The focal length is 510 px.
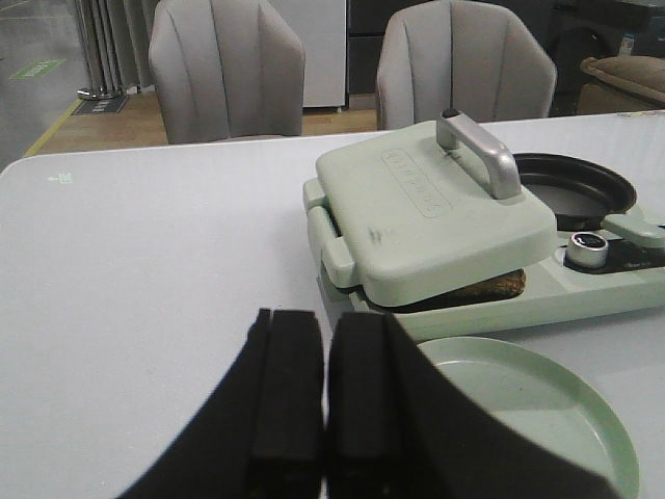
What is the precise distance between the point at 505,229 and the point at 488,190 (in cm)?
5.6

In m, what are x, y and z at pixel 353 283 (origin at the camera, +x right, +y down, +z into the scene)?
(0.017, 0.048, 0.428)

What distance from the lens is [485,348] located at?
0.43 meters

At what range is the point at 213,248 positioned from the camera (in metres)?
0.61

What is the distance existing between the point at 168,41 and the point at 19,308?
1210mm

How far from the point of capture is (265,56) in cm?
166.5

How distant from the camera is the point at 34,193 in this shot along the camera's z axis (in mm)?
735

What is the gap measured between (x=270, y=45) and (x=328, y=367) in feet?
5.48

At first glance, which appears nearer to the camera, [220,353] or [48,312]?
[220,353]

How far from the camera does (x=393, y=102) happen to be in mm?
1324

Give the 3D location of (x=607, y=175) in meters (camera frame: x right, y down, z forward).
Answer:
(0.319, -0.060, 0.599)

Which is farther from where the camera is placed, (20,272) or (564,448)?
(20,272)

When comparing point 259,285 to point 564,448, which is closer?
point 564,448

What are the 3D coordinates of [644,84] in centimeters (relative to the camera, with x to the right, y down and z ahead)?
(96.5, -43.9, 159.3)

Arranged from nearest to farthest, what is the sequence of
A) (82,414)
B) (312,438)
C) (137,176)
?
(312,438), (82,414), (137,176)

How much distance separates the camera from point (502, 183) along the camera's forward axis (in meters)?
0.43

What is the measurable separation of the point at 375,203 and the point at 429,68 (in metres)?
1.02

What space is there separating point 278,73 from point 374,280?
1395 mm

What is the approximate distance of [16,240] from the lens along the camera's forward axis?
2.059 ft

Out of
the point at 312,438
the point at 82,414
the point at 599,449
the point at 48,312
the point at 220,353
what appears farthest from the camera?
the point at 48,312

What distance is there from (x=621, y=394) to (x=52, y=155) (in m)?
0.87

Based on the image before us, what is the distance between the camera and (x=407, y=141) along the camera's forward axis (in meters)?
0.56

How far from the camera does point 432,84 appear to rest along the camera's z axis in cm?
140.2
